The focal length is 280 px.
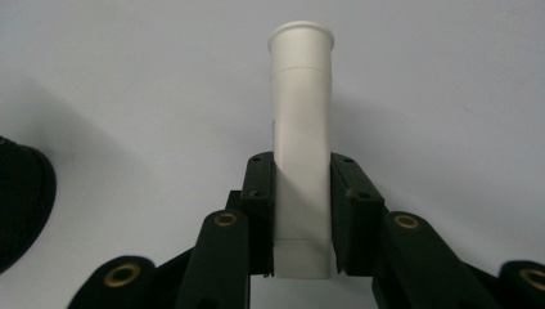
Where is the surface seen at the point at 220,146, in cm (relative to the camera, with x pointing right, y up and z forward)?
(-2.9, 0.5, 15.8)

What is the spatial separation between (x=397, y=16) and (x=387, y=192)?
0.118 m

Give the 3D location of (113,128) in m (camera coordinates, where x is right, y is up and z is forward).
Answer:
(-0.099, 0.016, 0.174)

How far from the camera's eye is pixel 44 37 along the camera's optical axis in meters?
0.219

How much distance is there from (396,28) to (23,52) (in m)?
0.273

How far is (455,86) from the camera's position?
0.151m

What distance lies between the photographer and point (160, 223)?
0.145m

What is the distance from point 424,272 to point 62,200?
183 mm

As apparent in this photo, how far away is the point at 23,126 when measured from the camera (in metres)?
0.184

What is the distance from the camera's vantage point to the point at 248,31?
0.191 metres

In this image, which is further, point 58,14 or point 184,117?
point 58,14

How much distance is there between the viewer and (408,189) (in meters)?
0.134

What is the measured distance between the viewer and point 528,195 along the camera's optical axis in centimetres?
12.5

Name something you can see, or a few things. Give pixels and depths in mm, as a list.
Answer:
- white tube (301,146): 93 mm

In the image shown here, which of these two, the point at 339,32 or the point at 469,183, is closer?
the point at 469,183

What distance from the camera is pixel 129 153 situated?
0.165 meters

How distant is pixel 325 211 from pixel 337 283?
53 millimetres

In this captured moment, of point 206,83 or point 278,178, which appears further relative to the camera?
point 206,83
